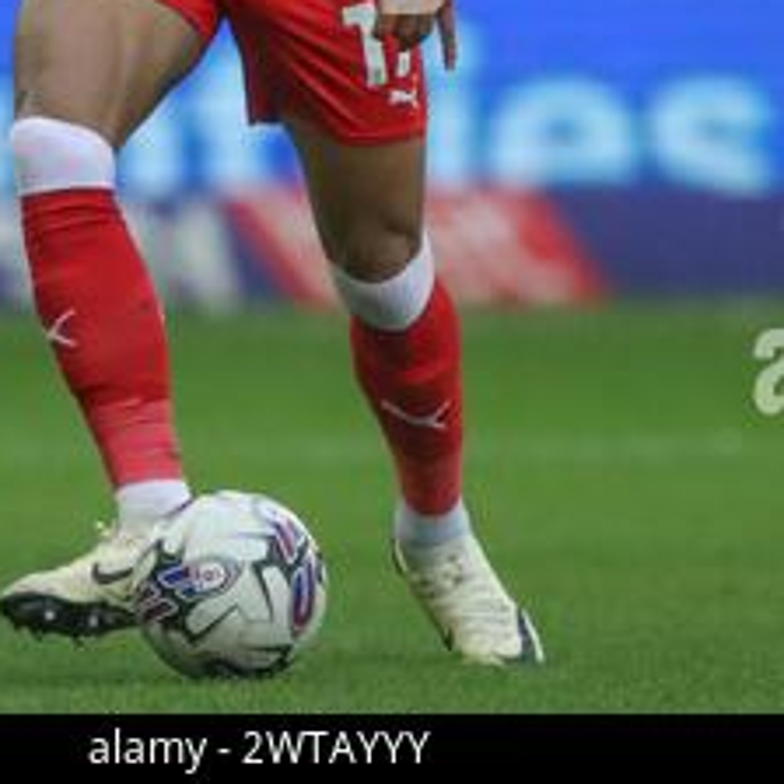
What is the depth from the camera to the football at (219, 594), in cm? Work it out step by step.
Edges: (138, 584), (327, 584)
Real size parallel to the image plane ≈ 28.6 cm
Size in the image = 327 - 138 = 189 px
Focal length ≈ 5230 px
Distance = focal length · real size / size in the image = 5230 · 28.6 / 189 = 791.4 cm
